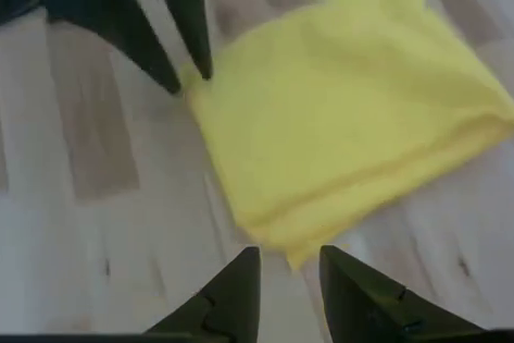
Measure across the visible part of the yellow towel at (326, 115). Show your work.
True size ≈ 21.3 cm
Opposite edges: (221, 182), (457, 34)
Apparent size = √((457 − 221)² + (182 − 34)²) = 279 px
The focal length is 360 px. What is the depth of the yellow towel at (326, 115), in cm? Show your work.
Distance = focal length × true size ÷ apparent size = 360 × 21.3 ÷ 279 = 27.5 cm
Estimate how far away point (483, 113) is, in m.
0.246
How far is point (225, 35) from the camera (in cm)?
28.2
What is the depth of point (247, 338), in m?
0.073
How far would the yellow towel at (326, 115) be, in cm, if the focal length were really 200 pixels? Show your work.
Distance = focal length × true size ÷ apparent size = 200 × 21.3 ÷ 279 = 15.3 cm
